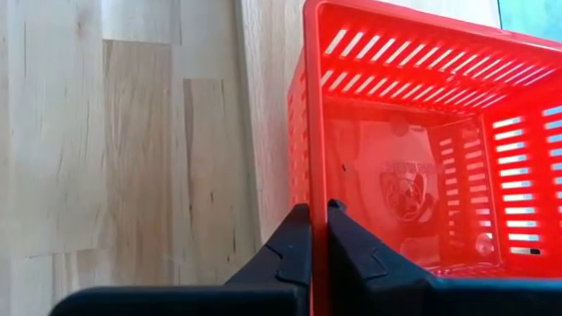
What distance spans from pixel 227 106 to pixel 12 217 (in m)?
0.13

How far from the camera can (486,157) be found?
22.6cm

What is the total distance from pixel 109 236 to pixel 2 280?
5.1 centimetres

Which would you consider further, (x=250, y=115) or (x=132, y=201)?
(x=250, y=115)

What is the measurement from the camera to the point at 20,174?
169 mm

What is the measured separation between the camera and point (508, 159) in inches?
8.66

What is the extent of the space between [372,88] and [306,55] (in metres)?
0.10

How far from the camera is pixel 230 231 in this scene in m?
0.21

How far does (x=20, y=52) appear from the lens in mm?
173

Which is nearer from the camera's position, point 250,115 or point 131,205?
point 131,205

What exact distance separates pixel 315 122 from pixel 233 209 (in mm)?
122

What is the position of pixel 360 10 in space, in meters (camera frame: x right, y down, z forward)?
(0.031, -0.058, 0.128)

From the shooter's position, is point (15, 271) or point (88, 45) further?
point (88, 45)

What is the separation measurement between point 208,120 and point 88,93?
0.223ft

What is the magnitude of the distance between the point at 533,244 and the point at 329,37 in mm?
186

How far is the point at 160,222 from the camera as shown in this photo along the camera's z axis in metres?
0.19

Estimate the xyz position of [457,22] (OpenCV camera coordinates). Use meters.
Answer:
(0.079, -0.060, 0.143)

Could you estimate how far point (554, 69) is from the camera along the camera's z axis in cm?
17.7

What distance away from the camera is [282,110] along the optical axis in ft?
0.74

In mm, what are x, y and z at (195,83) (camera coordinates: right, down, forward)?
(-54, -47, 206)

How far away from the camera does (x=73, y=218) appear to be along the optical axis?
176mm
